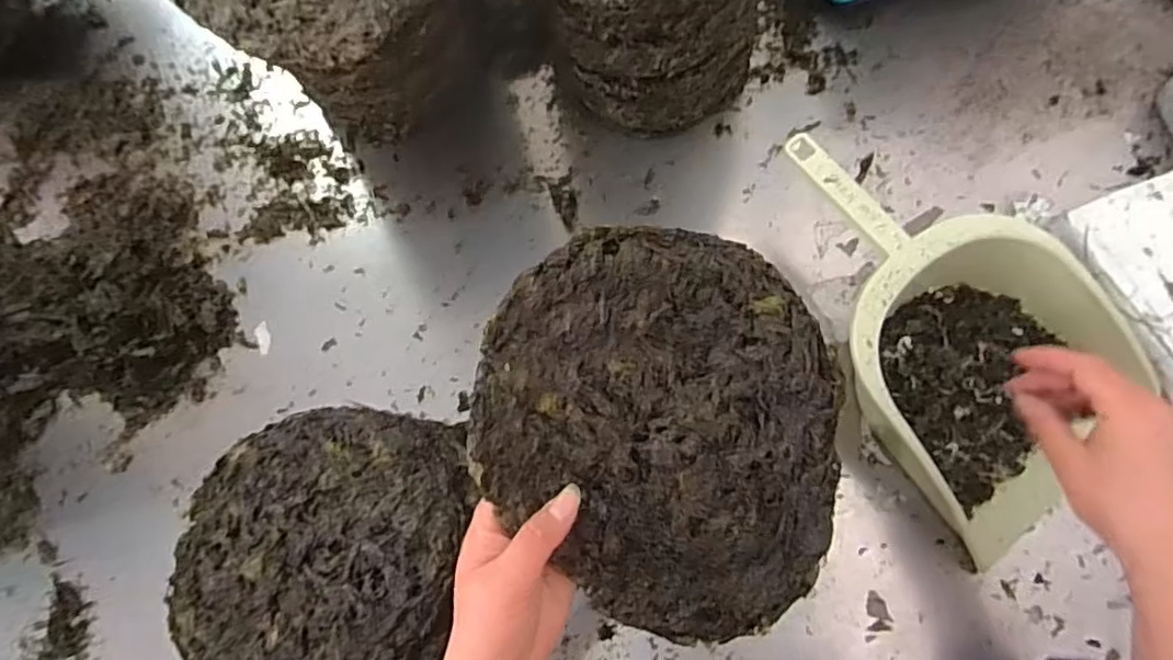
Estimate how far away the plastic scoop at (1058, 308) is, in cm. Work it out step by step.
Endpoints: (785, 145), (1059, 494)
Physical size ~ 36.7 cm
Size in pixels = sqrt((1059 - 785)**2 + (494 - 145)**2) = 444 px
Focal length ~ 660 px
Distance = focal length * physical size / size in pixels = 660 * 36.7 / 444 = 54.6 cm
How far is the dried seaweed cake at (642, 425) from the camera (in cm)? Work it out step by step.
Endpoints: (657, 226), (657, 635)
Physical size ~ 22.0 cm
Size in pixels = 635 - 226 = 409 px
Distance = focal length * physical size / size in pixels = 660 * 22.0 / 409 = 35.5 cm
